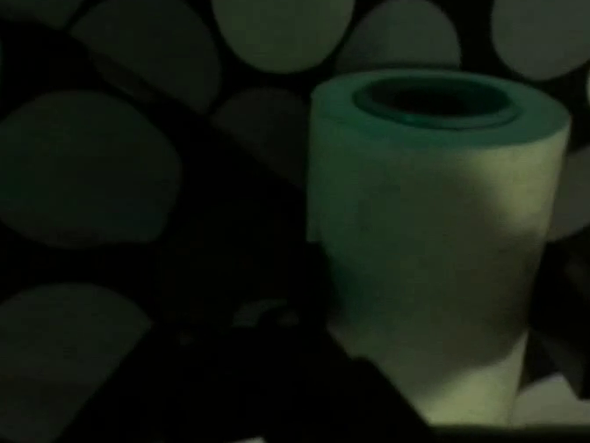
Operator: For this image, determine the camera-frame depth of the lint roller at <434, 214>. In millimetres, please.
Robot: Somewhere near 136 mm.
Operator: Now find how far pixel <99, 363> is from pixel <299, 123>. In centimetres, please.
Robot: It's about 9.0 cm.
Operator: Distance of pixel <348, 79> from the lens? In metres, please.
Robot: About 0.166 m.
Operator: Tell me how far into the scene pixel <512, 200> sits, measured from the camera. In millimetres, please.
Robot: Approximately 137 mm.
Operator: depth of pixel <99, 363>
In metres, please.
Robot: The depth is 0.189 m.
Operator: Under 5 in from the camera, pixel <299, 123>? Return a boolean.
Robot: false
